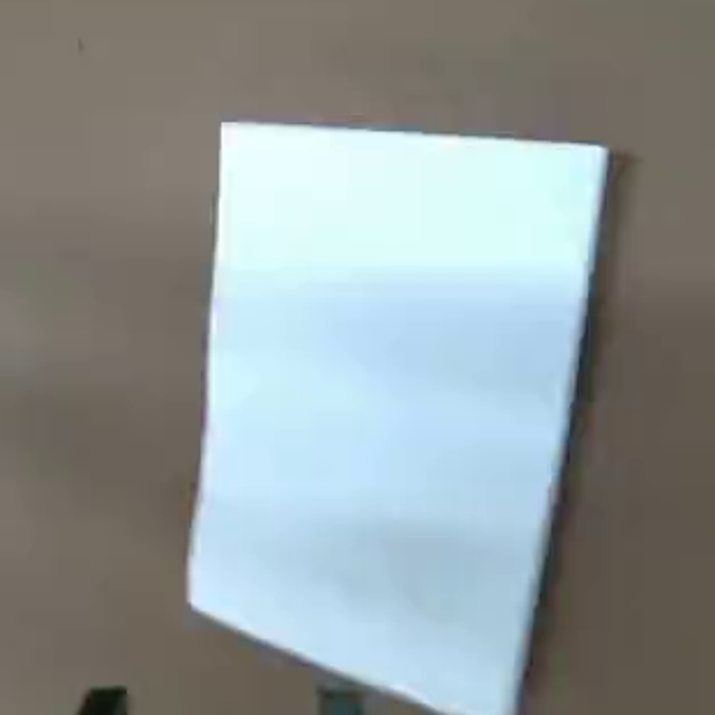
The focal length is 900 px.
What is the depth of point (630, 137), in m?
0.284
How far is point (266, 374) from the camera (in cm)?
39.0
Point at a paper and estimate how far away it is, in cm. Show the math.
Position in the image: (404, 275)
Endpoints: (374, 686), (415, 134)
Size in the image = √((415 - 374)² + (686 - 134)²) = 554 px
Real size ≈ 22.0 cm
Depth = focal length × real size / size in the image = 900 × 22.0 / 554 = 35.7 cm
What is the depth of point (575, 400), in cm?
30.5
